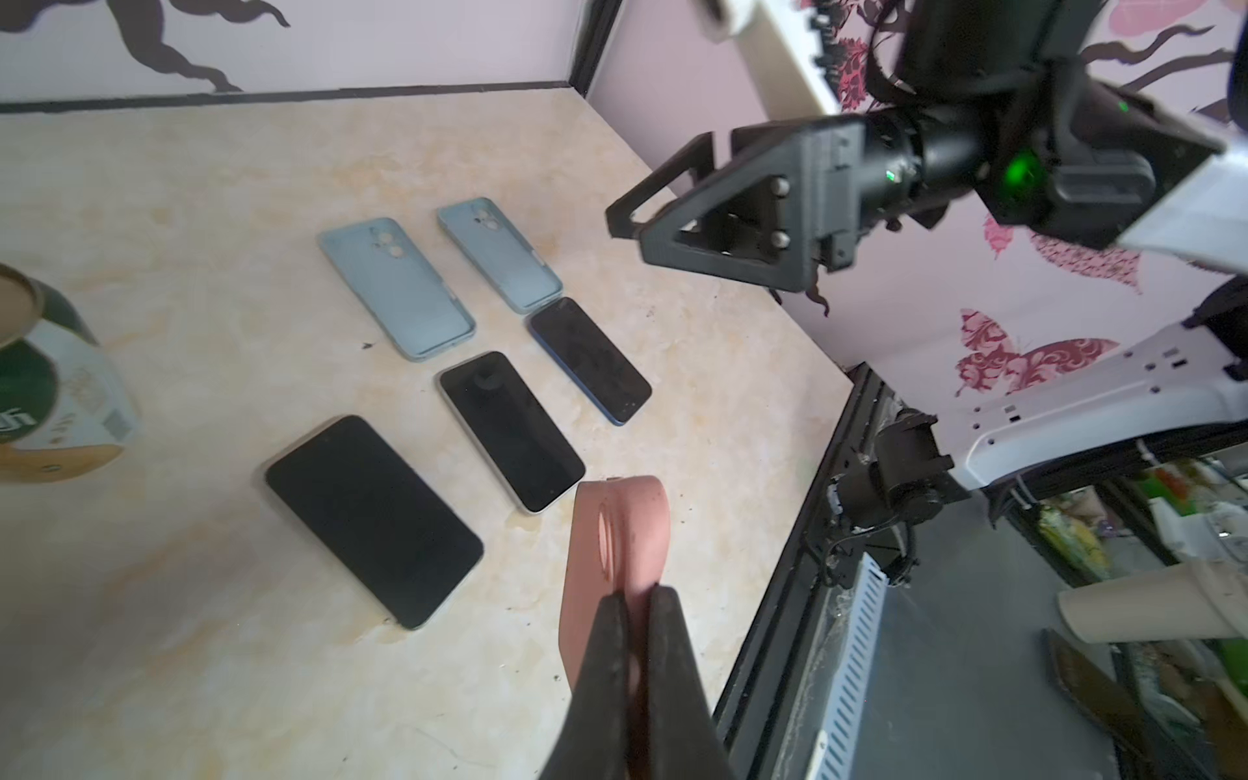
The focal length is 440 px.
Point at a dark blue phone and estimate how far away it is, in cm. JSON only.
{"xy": [565, 331], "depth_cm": 48.4}
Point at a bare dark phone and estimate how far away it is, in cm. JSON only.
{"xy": [344, 480], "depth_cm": 31.6}
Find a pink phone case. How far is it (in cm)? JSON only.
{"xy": [621, 518], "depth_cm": 9.8}
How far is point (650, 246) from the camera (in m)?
0.200
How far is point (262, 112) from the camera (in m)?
0.450
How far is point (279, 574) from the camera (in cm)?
27.8
